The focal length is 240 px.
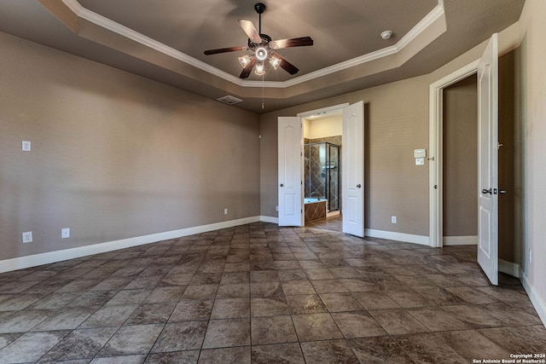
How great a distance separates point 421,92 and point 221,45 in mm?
3092

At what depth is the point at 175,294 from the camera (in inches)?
84.3

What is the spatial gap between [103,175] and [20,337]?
226 cm

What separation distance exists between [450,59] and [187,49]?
142 inches

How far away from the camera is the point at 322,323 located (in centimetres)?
170

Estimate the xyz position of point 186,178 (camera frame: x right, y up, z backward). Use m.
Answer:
(-1.59, 0.06, -4.39)

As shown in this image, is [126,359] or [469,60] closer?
[126,359]

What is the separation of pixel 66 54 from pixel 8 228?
221 centimetres

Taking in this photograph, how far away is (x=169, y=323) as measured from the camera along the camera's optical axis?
5.59 feet

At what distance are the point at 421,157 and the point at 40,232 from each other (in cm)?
527

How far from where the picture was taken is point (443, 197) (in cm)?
371

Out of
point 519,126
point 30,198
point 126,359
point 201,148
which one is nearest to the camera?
point 126,359

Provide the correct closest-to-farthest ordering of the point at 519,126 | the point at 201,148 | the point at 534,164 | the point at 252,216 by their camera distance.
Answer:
1. the point at 534,164
2. the point at 519,126
3. the point at 201,148
4. the point at 252,216

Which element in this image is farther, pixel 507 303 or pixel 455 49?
pixel 455 49

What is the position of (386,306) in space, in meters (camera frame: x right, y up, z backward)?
(0.92, -1.00, -1.92)

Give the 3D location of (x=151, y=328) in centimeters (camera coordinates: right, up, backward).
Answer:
(-84, -101, -164)

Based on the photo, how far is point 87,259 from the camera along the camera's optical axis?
10.1 ft

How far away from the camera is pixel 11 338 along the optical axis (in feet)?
5.04

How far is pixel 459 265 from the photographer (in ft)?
9.24

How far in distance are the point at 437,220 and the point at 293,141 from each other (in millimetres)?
2955

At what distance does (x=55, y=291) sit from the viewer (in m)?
2.18

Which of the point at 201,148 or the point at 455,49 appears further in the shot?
the point at 201,148

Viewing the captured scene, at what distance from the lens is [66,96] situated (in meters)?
3.05
